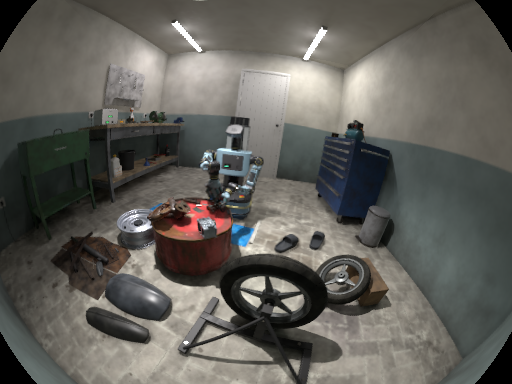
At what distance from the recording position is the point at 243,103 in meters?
2.920

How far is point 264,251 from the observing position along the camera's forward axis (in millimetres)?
1315

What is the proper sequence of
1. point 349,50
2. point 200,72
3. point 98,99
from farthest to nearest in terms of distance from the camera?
point 200,72
point 349,50
point 98,99

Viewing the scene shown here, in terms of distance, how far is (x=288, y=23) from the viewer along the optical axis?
1.548 meters

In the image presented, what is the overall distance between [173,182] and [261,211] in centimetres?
148.0

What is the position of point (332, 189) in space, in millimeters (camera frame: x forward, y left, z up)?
(1962, -913, 30)

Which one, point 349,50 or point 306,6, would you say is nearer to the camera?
point 306,6

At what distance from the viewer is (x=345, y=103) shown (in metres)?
2.710

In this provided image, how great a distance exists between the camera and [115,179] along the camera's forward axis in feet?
5.363

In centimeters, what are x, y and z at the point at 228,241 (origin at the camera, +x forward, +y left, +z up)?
(108.9, 17.7, -31.8)

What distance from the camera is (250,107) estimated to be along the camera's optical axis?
2.942 metres

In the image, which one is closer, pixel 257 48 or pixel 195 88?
pixel 257 48

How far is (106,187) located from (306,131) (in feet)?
10.991

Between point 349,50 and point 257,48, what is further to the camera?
point 257,48

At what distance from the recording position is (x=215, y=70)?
278.9 centimetres

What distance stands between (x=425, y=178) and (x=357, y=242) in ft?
3.044

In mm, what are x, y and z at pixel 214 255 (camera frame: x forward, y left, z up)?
(1000, 252, -386)

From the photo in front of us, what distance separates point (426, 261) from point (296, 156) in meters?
2.821

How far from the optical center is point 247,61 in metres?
2.714

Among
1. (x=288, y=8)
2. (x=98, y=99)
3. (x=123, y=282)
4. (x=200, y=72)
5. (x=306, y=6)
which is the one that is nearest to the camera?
(x=123, y=282)

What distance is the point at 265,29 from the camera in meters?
1.789

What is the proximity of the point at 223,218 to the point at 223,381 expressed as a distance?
3.193ft

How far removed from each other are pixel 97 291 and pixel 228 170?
4.699 ft
